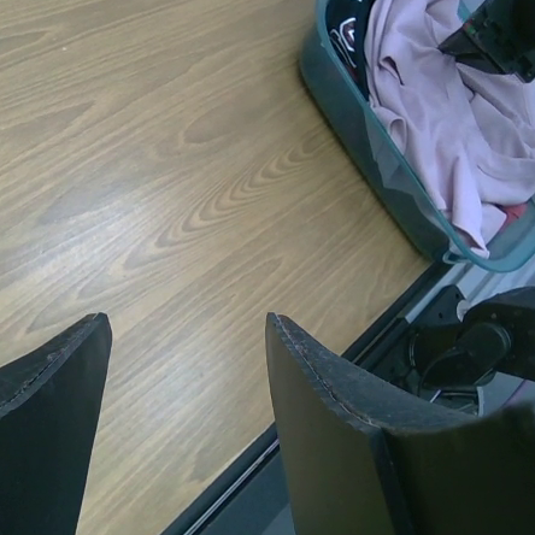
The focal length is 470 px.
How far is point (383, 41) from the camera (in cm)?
46.3
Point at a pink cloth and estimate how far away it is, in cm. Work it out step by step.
Pixel: (463, 124)
Endpoints: (376, 2), (527, 200)
Size in pixels = sqrt((527 - 376)^2 + (200 - 2)^2) = 249 px
Physical size: about 27.4 cm
Distance = focal length * physical size / size in pixels = 470 * 27.4 / 249 = 51.7 cm
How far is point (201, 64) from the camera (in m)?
0.471
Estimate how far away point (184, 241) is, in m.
0.420
